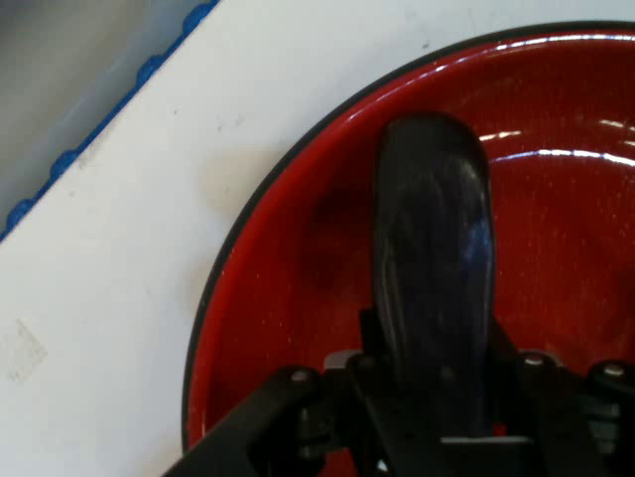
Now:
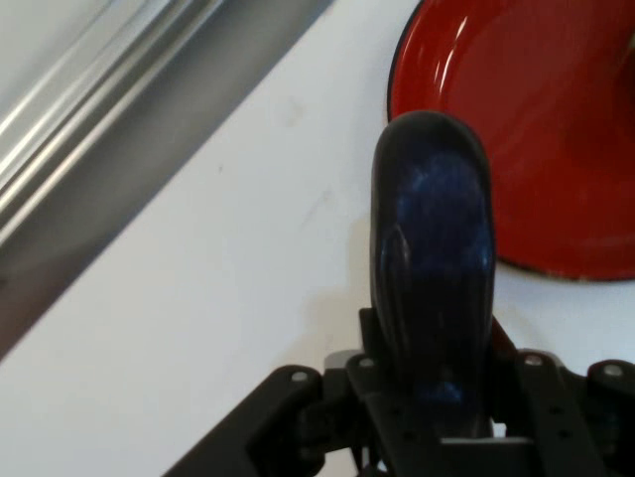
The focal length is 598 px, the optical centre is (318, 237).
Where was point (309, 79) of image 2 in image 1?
[50, 294]
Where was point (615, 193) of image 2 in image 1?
out of view
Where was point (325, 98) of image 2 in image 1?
[82, 338]
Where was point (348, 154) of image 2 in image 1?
[125, 454]
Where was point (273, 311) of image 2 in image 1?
out of view
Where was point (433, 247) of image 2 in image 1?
moved
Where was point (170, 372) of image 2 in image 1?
out of view
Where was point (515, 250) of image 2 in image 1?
out of view
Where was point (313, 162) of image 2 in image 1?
[59, 462]
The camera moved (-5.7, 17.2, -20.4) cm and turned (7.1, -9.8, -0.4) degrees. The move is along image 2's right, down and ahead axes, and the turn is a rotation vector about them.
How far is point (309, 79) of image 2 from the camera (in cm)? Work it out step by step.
In image 1: (50, 294)
Lens distortion: small
Without the rotation = (50, 294) rotated by (-7.1, 9.8, 0.4) degrees = (161, 363)
Disparity in y = 363 - 79 = 284 px
Pixels from centre = 363 - 237 = 126 px
Depth = (focal length * move down - pixels from centre * move ahead) / disparity = (598 * 17.2 - 126 * (-20.4)) / 284 = (10285.6 - (-2570.4)) / 284 = 12856 / 284 = 45.3 cm
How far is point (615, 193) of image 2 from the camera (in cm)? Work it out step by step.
In image 1: out of view, so can't triangulate
Estimated depth ≈ 36.8 cm
